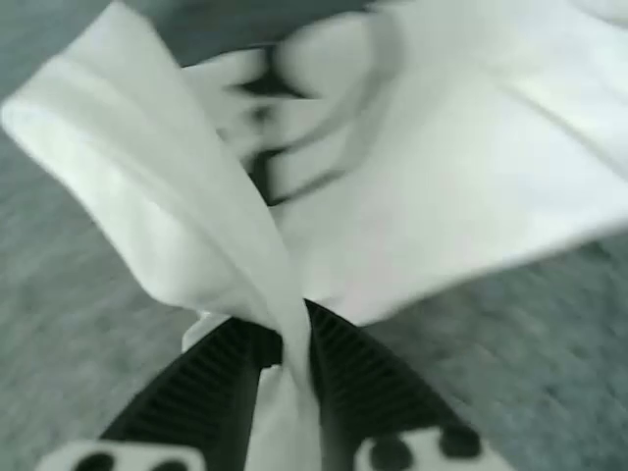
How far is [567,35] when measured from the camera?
0.193m

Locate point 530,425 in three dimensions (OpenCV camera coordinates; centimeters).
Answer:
(11.5, 10.0, 23.6)

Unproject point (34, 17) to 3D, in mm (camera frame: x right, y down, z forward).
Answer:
(-119, -94, 188)

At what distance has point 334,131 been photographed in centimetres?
19.1

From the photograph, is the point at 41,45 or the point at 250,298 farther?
the point at 41,45

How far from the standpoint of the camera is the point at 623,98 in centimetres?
19.3

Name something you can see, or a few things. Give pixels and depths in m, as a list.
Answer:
- white shirt [471,167]: 0.196 m

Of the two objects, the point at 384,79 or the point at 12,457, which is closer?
the point at 384,79

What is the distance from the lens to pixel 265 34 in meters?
0.191

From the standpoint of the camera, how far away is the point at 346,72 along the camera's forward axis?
194 millimetres

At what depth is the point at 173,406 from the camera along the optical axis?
88 mm

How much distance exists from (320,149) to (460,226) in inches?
2.99

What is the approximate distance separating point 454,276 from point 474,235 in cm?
2.2

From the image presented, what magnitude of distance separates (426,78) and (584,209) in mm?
91

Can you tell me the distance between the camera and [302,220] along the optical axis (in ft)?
0.649

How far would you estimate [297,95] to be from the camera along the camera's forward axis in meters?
0.189
